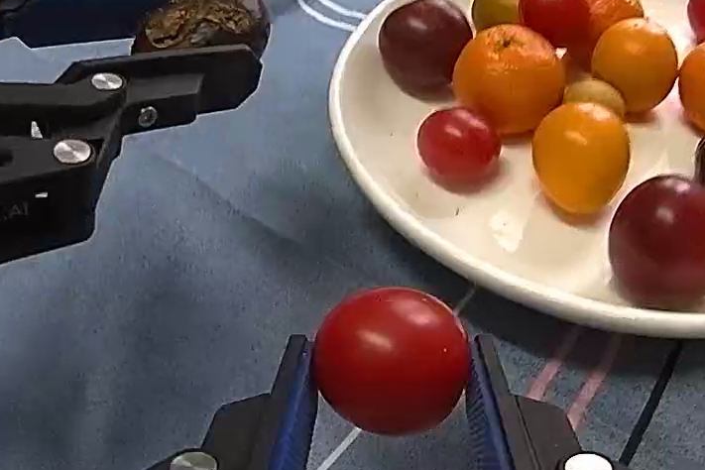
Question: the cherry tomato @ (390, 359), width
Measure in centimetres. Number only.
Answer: 3.0

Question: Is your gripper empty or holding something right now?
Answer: Holding something

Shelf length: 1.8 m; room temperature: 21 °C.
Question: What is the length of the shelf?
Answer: 1.8 m

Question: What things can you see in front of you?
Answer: A white plate of small red, orange and dark fruits, a red tomato, a blue cloth, and black gripper parts.

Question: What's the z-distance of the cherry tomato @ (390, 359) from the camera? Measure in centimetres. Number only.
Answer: 10.6

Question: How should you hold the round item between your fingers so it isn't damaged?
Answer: Gently, without squeezing hard

